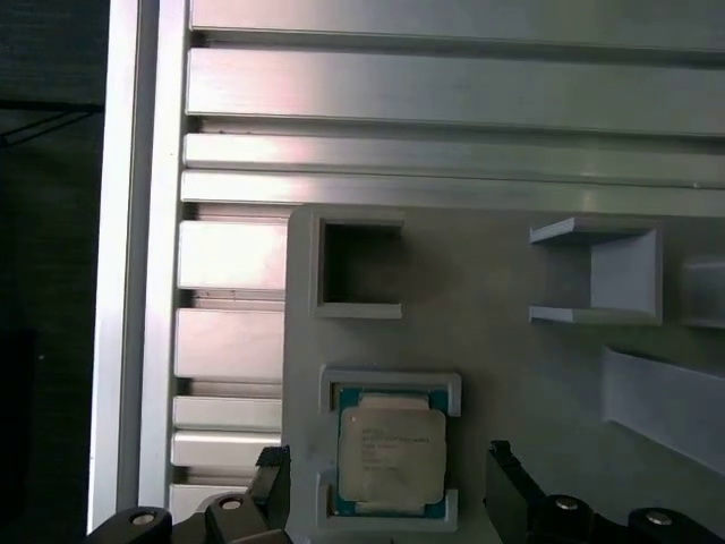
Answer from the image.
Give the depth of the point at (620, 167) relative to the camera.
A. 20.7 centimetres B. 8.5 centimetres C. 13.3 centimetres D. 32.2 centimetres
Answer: A
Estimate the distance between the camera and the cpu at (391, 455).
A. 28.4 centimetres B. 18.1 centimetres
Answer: B
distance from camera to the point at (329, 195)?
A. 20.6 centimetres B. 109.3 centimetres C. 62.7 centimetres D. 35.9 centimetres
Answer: A
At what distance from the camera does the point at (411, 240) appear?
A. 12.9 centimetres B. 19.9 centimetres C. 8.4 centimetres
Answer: B
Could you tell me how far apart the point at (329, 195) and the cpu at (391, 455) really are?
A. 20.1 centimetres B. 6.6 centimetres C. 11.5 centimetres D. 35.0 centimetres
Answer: C
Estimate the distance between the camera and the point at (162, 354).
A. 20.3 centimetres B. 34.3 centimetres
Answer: A
